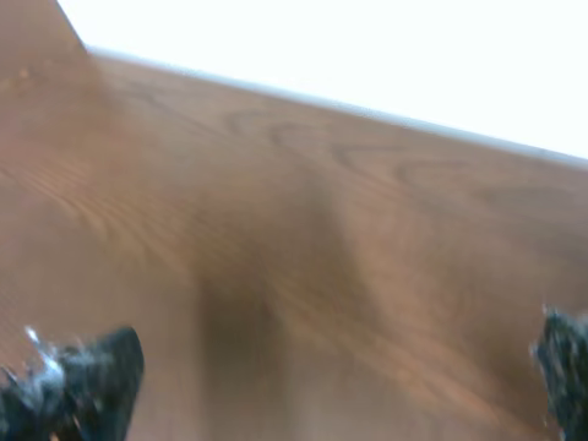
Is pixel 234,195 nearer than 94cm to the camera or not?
yes
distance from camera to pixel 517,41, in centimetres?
42.0cm.
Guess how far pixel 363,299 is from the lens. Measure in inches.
Roughly 16.1in.
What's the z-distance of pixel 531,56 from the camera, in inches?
16.7in, roughly.
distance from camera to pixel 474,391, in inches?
It's roughly 13.2in from the lens.
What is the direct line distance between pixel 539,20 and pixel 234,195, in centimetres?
About 40.6cm.
